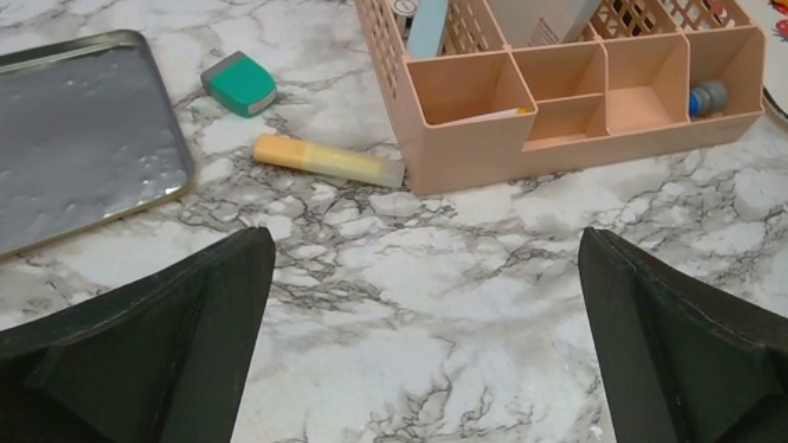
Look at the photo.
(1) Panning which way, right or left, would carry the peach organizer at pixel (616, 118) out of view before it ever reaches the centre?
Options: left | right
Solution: left
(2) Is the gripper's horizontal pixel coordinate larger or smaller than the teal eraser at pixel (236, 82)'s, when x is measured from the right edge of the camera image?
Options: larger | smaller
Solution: smaller
